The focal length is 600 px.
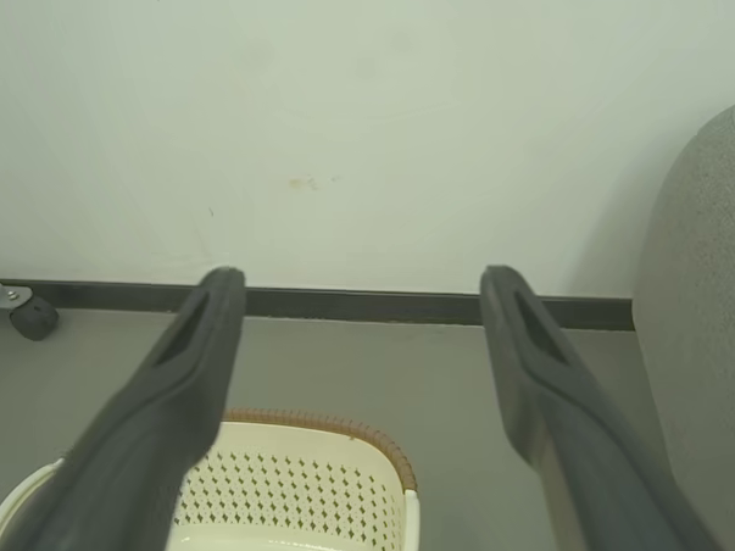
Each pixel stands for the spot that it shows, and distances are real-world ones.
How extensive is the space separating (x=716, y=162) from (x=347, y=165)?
371 mm

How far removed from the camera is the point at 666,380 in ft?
1.546

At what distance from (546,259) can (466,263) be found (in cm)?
9.4

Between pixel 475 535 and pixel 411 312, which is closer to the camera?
pixel 475 535

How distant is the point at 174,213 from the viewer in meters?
0.773

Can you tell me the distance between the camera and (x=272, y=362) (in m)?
0.772

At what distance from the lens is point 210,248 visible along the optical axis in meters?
0.795

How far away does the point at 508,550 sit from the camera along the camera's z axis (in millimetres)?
541

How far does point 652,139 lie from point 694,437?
0.306 m

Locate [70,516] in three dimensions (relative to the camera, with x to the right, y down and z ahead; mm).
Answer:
(-32, 26, 65)

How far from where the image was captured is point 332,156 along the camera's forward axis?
67.2cm

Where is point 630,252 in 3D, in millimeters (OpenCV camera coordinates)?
(295, -25, 661)

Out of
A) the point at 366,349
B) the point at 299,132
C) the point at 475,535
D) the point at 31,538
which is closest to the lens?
the point at 31,538

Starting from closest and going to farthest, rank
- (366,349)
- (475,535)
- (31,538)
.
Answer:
1. (31,538)
2. (475,535)
3. (366,349)

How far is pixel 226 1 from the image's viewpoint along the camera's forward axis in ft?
1.943

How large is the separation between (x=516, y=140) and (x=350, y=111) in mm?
176

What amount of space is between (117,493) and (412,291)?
0.701 metres

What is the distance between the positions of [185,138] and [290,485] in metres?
0.409

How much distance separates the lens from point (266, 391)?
735 millimetres

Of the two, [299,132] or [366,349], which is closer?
[299,132]

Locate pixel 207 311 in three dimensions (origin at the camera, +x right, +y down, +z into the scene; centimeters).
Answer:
(-2.7, 0.6, 10.2)

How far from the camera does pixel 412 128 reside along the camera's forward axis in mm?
629

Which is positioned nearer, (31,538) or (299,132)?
(31,538)
